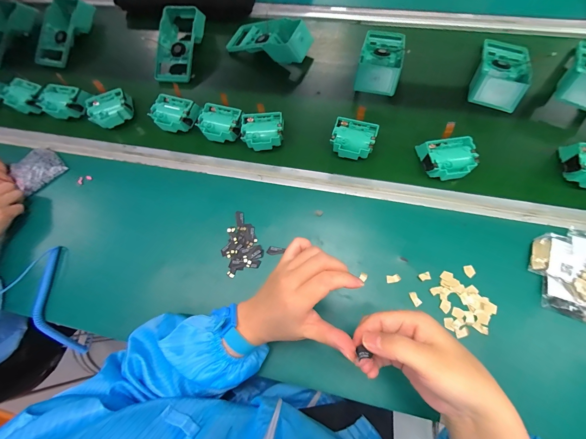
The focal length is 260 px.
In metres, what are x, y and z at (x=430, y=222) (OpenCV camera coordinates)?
(0.224, 0.005, 0.418)

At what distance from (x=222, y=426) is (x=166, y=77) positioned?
0.674 m

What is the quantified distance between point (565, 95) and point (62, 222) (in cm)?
96.3

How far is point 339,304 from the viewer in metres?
0.391

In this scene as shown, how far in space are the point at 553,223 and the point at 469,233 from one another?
0.125 meters

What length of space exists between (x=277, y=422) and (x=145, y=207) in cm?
48.5

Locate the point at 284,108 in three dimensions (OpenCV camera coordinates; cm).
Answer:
(-1.8, -22.8, 52.8)

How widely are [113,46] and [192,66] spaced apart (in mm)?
262

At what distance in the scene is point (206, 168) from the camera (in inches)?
19.10

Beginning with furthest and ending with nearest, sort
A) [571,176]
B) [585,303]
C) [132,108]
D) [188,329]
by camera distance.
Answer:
[132,108] → [571,176] → [585,303] → [188,329]

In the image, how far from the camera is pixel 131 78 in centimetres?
71.9

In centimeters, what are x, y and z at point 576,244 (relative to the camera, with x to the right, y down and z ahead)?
(42.1, 3.8, 38.2)

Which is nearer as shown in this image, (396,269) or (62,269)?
(396,269)

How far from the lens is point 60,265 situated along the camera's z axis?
458 mm

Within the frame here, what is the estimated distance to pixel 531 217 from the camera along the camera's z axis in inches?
16.12

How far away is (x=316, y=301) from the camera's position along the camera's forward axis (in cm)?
25.3

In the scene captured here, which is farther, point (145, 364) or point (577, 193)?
point (577, 193)

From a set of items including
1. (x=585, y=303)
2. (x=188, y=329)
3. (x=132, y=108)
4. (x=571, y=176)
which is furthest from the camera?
(x=132, y=108)

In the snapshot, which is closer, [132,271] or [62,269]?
[62,269]

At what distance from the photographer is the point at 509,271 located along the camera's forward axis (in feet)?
1.269

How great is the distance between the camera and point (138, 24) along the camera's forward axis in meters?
0.729

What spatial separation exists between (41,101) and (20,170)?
0.174 metres

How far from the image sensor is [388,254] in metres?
0.409
